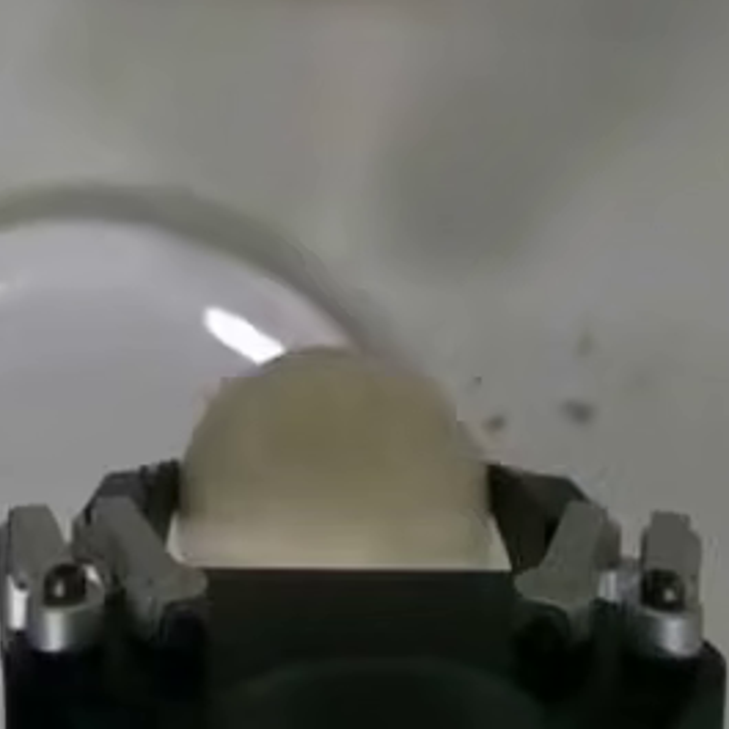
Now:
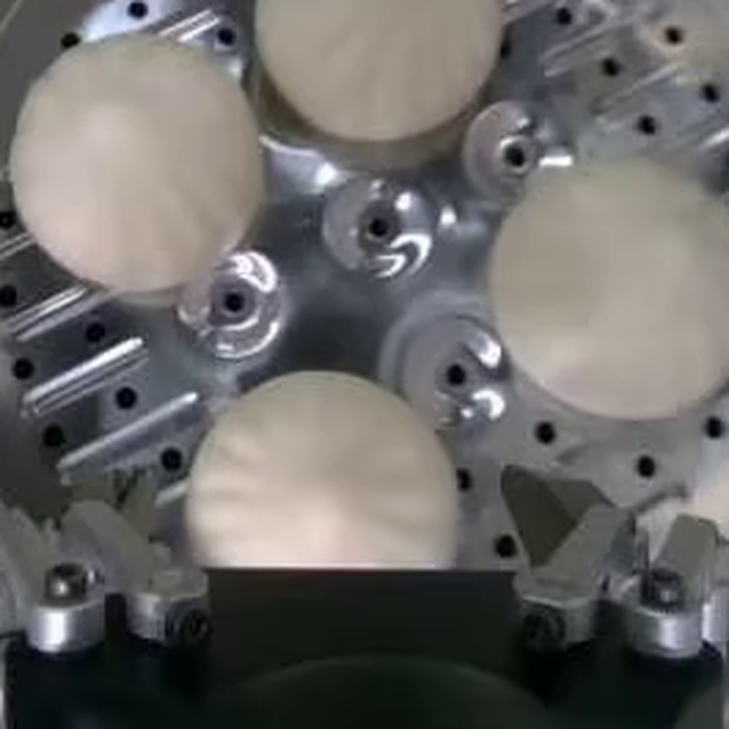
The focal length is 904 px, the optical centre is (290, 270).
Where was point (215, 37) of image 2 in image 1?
out of view
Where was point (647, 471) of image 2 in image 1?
out of view
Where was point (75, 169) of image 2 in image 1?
out of view
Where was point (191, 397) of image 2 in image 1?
out of view
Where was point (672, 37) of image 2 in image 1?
out of view
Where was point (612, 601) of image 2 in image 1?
on the gripper
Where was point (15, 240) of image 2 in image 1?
out of view
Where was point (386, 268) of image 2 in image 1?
out of view
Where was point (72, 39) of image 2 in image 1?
out of view
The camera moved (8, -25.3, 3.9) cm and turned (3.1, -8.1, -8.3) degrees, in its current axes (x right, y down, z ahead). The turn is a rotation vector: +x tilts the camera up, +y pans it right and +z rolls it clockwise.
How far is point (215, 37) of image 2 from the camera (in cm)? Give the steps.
Same point in image 1: out of view, so can't triangulate
Depth by eye ≈ 30.0 cm
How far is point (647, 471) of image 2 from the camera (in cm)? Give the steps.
Same point in image 1: out of view, so can't triangulate
Depth by eye ≈ 27.0 cm
